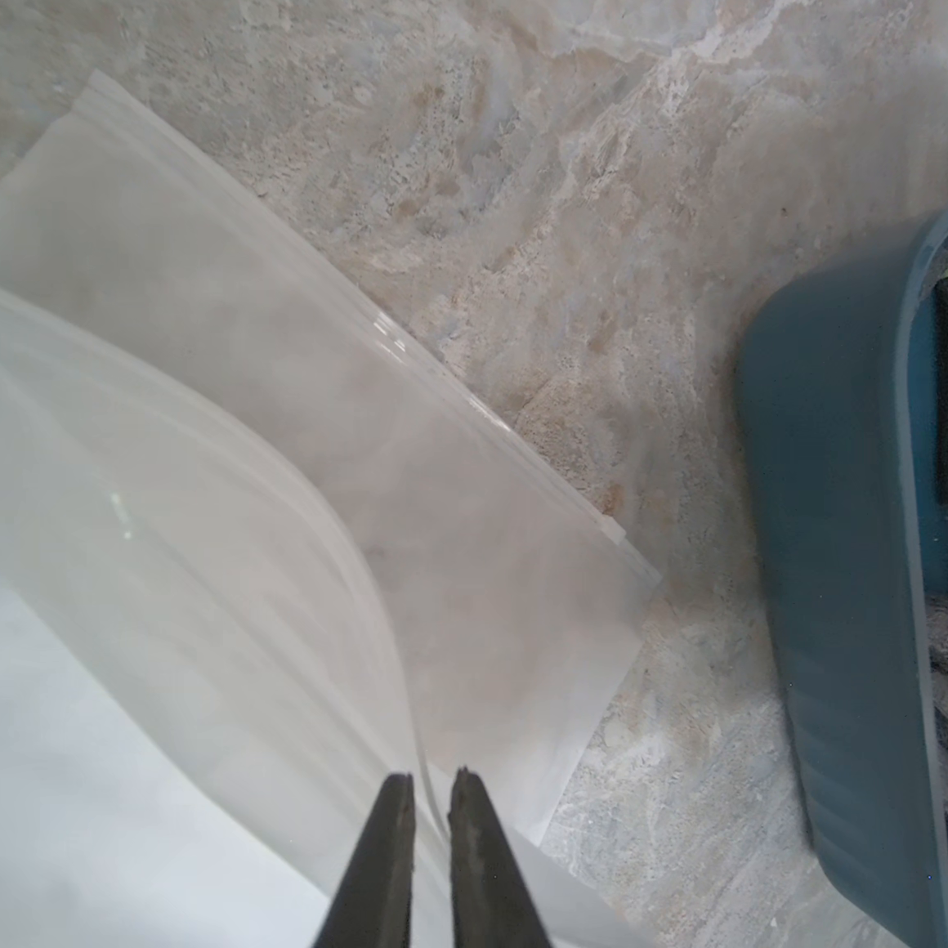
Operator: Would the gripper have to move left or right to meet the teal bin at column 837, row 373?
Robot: right
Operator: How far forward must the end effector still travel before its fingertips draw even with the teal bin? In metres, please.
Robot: around 0.125 metres
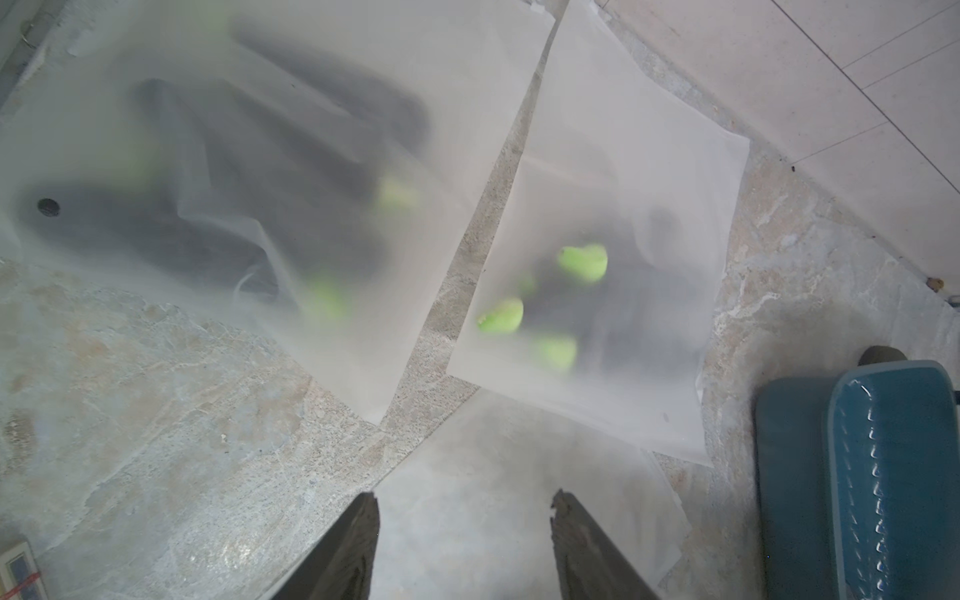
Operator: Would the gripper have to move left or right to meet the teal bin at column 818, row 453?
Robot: right
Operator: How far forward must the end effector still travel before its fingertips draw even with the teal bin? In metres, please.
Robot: around 0.169 metres
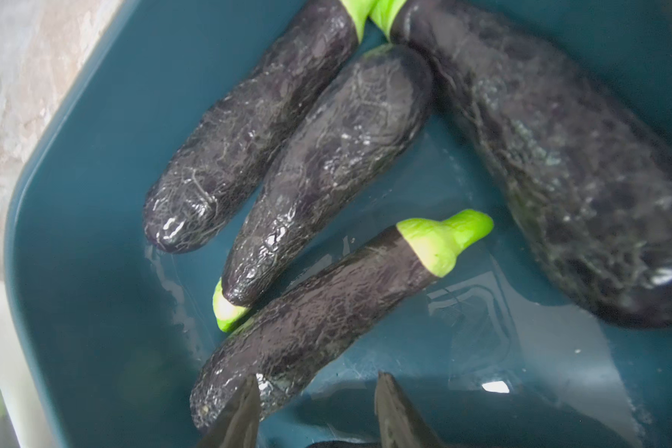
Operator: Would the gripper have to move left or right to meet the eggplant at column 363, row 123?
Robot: right
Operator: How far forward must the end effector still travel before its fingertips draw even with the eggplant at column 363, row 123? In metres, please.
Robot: around 0.042 metres
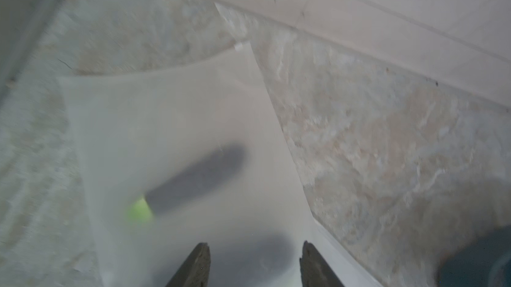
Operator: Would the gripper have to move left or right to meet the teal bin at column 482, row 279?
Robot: right
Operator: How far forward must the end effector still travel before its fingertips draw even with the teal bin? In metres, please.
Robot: around 0.094 metres
